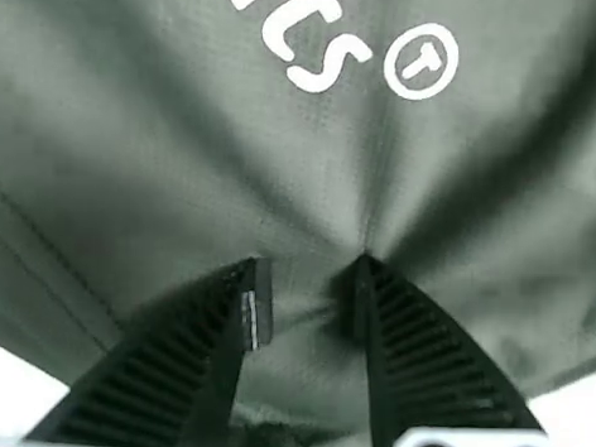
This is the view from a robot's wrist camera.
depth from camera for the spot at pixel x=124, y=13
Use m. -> Looks like 0.095 m.
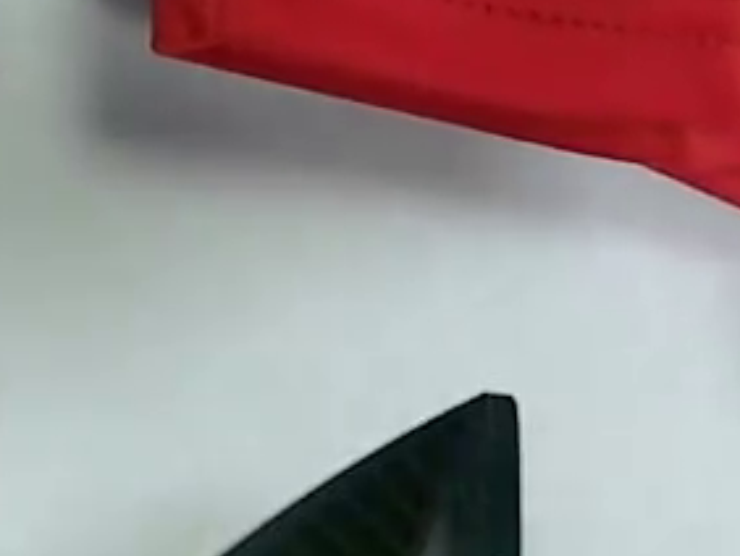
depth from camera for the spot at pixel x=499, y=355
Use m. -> Looks like 0.173 m.
